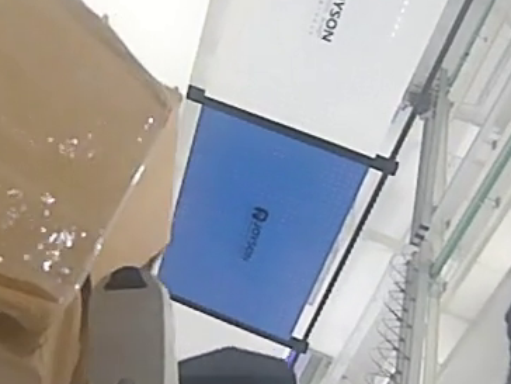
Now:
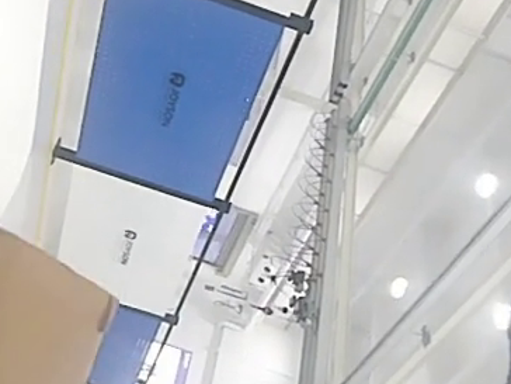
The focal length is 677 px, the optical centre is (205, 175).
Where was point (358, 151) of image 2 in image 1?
[440, 296]
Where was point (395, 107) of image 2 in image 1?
[479, 253]
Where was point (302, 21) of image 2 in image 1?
[387, 163]
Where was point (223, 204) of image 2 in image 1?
[300, 344]
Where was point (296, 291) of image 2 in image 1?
out of view
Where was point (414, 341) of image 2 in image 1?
out of view
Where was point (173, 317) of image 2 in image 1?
out of view
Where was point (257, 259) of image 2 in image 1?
out of view
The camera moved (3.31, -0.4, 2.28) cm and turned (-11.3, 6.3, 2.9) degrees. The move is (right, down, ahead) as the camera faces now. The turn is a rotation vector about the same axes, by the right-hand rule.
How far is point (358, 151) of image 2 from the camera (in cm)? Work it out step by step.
Match in image 1: (440, 296)
Lens distortion: small
Corrected for the turn = (440, 296) rotated by (11.3, -6.3, -2.9) degrees = (359, 150)
Disparity in x = 359 − 358 = 1 px, too small to triangulate
Depth ≈ 652.1 cm
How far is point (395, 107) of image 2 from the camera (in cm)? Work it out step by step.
Match in image 1: (479, 253)
Lens distortion: small
Corrected for the turn = (479, 253) rotated by (11.3, -6.3, -2.9) degrees = (395, 107)
Disparity in x = 395 − 395 = 0 px, too small to triangulate
Depth ≈ 627.0 cm
